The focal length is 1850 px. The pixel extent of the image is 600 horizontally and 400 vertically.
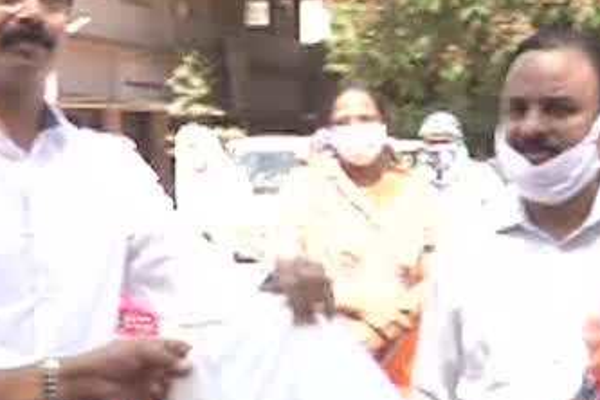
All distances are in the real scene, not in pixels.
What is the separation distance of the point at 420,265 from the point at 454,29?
49.6 ft

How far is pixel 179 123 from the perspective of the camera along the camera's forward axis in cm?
3241

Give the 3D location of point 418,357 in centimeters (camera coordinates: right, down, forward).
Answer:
(27, 36, 417)

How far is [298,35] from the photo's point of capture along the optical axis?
4155cm

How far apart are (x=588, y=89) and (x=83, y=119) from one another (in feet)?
85.2

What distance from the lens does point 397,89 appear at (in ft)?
75.0

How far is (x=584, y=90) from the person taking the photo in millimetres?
3800

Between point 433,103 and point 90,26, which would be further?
point 90,26

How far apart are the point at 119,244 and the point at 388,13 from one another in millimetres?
18111

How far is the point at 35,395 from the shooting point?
309 cm

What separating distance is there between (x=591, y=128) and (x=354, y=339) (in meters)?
1.09

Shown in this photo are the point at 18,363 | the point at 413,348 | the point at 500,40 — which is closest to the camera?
the point at 18,363

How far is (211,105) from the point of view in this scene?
32905 millimetres

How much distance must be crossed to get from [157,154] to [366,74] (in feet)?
37.3

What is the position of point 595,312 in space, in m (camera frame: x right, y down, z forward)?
(0.60, 0.23, 3.75)

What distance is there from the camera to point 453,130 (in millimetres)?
14200

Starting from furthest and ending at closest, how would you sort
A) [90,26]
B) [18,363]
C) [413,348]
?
[90,26] → [413,348] → [18,363]

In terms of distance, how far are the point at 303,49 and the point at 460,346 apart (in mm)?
35834

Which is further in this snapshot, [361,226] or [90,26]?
[90,26]

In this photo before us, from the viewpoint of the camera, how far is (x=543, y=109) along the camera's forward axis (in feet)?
12.4

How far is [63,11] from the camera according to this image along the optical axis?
3428 mm

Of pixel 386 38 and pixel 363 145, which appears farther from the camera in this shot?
pixel 386 38

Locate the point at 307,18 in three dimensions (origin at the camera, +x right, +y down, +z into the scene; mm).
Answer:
(170, -4305, 44398)
